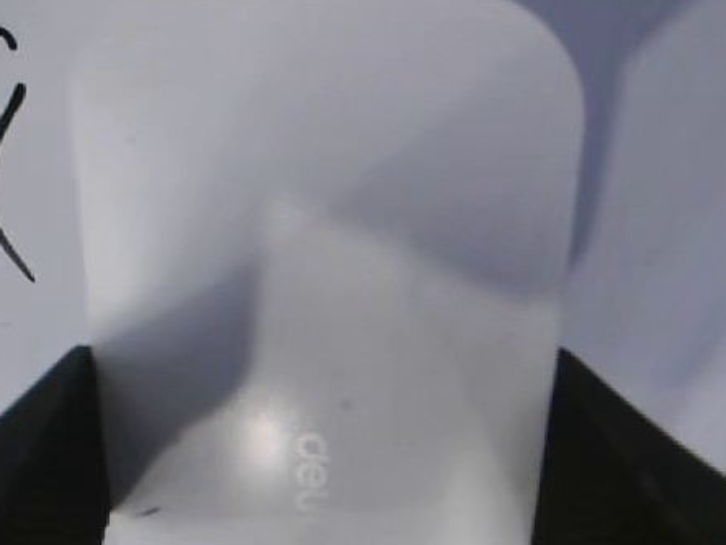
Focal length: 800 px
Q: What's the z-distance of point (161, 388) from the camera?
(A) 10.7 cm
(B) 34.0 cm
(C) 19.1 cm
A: A
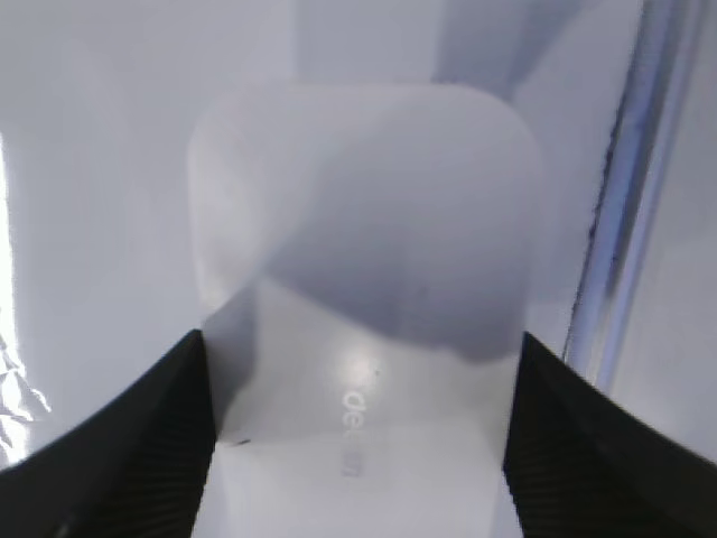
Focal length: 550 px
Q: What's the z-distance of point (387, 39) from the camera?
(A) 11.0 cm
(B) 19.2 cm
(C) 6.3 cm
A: B
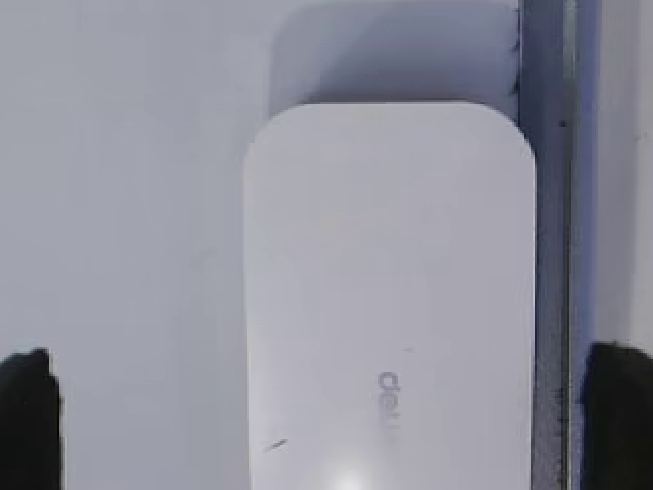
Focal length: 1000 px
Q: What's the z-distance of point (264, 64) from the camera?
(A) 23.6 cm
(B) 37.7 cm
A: A
